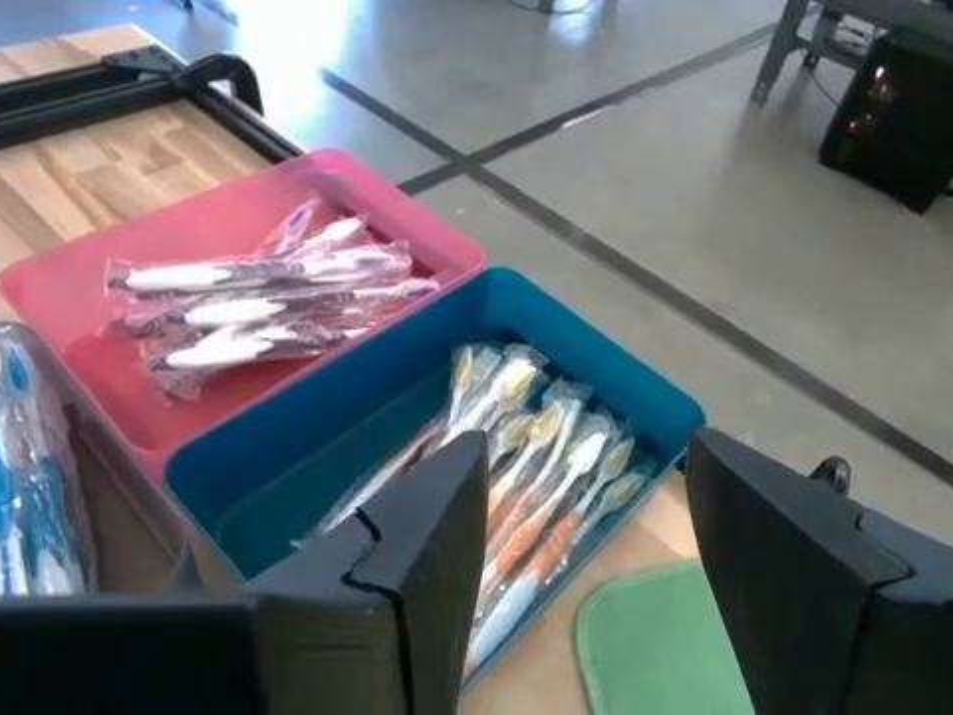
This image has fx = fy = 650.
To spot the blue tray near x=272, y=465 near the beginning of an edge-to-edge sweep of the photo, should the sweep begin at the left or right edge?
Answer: left
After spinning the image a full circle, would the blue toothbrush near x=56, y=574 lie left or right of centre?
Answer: left
